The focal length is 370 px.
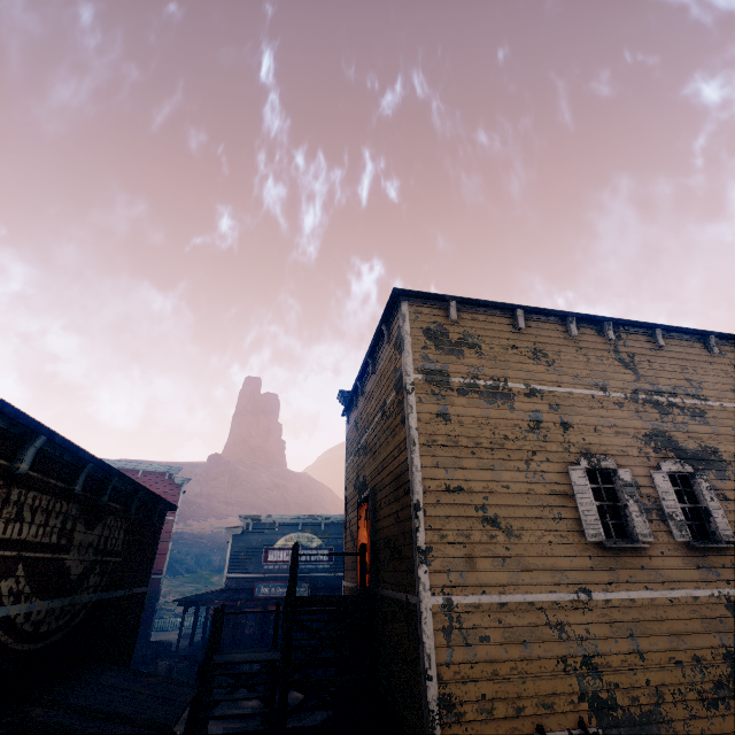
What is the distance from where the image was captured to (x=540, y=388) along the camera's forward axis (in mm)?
8281

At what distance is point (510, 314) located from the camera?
30.1 feet

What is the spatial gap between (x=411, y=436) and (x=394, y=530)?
2073 millimetres

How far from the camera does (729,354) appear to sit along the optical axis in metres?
10.3

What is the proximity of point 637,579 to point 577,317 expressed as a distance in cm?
583

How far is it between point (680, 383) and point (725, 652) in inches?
224

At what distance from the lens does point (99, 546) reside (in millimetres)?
7062

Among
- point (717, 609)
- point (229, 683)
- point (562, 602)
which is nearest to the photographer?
point (562, 602)

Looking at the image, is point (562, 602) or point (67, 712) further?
point (562, 602)

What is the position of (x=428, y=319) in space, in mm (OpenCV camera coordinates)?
(1432, -1110, 8562)

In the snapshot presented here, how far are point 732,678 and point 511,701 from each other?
163 inches

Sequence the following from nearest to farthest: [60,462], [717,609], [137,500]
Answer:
[60,462], [717,609], [137,500]

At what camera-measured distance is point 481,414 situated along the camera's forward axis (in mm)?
7660

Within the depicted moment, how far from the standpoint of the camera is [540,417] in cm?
793

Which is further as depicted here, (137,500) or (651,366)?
(651,366)

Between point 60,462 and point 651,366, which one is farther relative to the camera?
point 651,366

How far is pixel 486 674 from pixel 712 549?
5.46m

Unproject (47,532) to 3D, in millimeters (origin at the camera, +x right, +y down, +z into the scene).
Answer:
(-4766, 2456, 5477)

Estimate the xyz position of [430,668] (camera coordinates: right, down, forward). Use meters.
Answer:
(0.92, 4.43, 5.39)

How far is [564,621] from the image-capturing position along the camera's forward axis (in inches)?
240

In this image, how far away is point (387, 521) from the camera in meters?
8.08

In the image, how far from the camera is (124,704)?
4.91 metres

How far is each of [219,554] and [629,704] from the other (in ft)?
221
